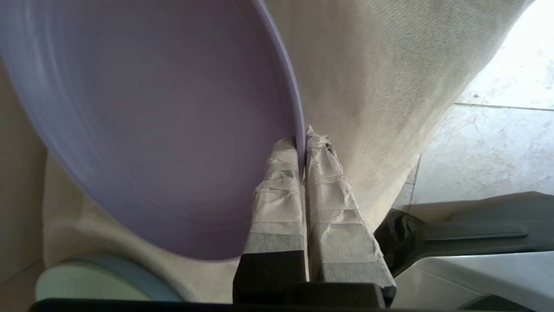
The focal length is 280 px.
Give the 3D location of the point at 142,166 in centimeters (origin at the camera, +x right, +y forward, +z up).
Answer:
(-9.7, 19.8, -0.6)

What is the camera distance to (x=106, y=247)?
0.25 metres

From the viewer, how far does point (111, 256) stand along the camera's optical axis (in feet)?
0.81

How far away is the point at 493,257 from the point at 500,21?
370mm

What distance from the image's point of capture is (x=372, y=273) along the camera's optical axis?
0.07 m

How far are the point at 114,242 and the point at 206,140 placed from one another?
14.8 centimetres

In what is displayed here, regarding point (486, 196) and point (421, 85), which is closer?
point (421, 85)

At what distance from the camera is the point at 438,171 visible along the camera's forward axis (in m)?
0.58

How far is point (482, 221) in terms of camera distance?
407 mm

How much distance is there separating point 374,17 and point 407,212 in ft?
2.09

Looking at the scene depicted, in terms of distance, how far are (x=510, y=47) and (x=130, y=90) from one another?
1.879ft

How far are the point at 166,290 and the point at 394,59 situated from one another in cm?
25.1

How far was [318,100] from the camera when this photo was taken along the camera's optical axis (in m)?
0.12

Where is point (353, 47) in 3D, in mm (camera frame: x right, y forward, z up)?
(28, 104, 41)

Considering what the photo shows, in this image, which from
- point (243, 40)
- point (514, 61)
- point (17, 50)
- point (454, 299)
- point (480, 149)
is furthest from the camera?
point (480, 149)

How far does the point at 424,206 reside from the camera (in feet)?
2.06

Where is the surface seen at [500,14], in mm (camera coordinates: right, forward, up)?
(82, 101, 53)

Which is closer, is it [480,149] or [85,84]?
[85,84]

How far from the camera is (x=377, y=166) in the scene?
133 mm

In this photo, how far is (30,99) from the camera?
0.18 m

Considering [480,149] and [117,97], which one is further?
[480,149]

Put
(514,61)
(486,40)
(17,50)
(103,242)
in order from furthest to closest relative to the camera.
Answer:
(514,61) → (103,242) → (17,50) → (486,40)

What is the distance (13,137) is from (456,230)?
56.8 centimetres
